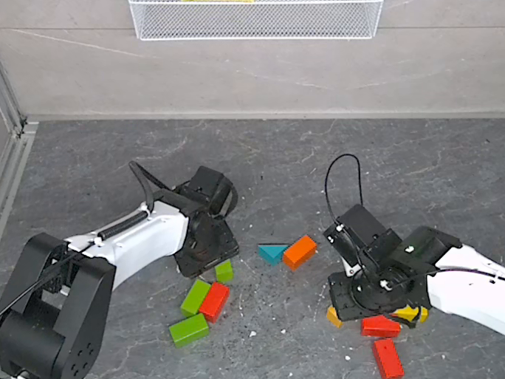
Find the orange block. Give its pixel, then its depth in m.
(301, 251), 0.981 m
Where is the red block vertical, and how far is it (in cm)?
(389, 363), 86.9 cm
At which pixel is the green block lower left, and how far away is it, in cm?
(183, 332), 88.7 cm
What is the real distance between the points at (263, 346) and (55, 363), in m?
0.47
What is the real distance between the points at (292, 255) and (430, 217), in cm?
29.9
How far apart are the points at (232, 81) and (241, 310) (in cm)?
50.9
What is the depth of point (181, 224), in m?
0.67
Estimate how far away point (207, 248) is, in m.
0.82
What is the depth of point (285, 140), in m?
1.20
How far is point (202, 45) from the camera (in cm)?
111.8
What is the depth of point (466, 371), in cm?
87.3
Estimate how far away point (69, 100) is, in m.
1.24
